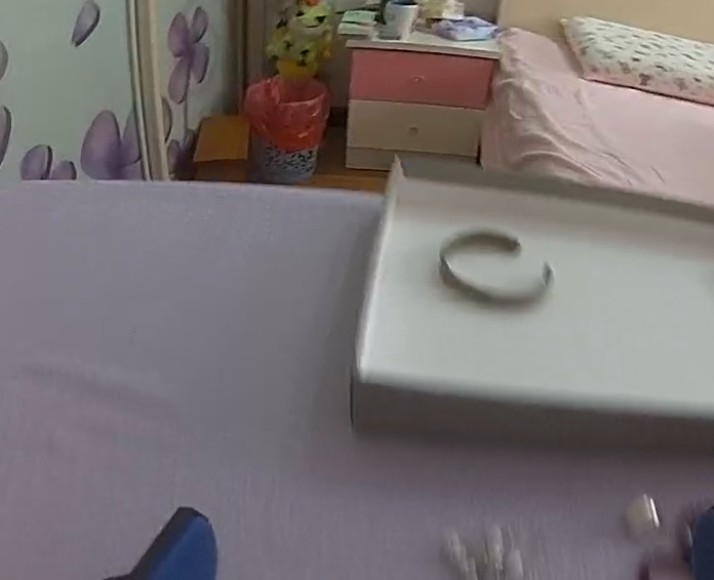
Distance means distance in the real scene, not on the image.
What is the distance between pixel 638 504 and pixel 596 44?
1.76 metres

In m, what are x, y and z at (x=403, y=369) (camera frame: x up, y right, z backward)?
(-0.038, 0.022, -0.301)

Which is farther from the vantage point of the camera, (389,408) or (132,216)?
(132,216)

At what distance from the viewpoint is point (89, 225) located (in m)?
0.41

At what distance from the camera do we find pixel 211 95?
6.311ft

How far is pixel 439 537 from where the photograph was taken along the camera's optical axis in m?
0.23

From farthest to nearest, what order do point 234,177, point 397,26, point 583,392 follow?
point 397,26 → point 234,177 → point 583,392

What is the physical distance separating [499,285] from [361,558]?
7.19 inches

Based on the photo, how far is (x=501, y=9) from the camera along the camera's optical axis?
1.96 m

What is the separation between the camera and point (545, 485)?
249 millimetres

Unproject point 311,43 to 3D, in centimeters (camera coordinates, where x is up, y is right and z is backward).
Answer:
(80.8, -16.9, -196.0)

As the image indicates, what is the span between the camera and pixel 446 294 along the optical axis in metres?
0.35

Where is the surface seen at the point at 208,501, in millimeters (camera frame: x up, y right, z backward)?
(-84, -62, -241)

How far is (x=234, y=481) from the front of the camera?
0.818 feet

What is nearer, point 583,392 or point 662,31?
point 583,392

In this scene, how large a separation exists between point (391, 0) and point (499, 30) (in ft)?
1.23

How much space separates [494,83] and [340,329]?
169.8 centimetres

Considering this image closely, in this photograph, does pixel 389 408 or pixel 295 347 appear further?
pixel 295 347

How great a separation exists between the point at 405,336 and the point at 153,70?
131.2cm

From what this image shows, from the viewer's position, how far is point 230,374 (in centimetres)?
29.9

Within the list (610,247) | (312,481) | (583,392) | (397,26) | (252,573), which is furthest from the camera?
(397,26)

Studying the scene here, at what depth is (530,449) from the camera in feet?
0.86

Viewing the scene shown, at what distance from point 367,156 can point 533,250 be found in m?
1.72
